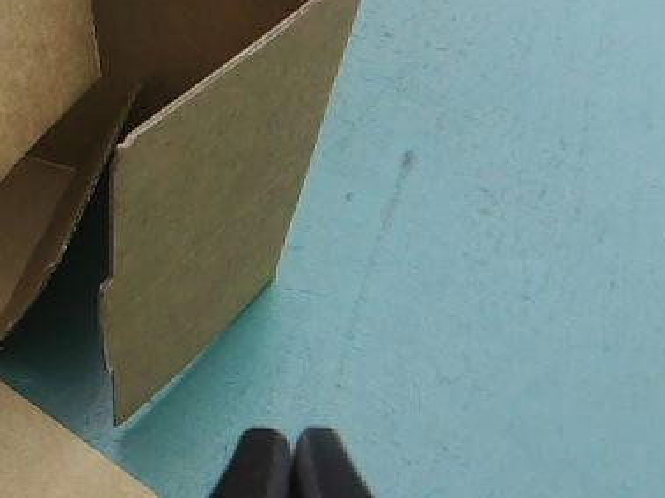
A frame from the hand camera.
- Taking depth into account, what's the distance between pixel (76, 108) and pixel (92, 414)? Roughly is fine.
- 0.12 metres.
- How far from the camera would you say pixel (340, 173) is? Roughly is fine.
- 0.42 metres.
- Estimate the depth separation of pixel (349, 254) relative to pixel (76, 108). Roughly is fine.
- 0.06 metres.
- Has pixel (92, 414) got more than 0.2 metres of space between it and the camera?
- Yes.
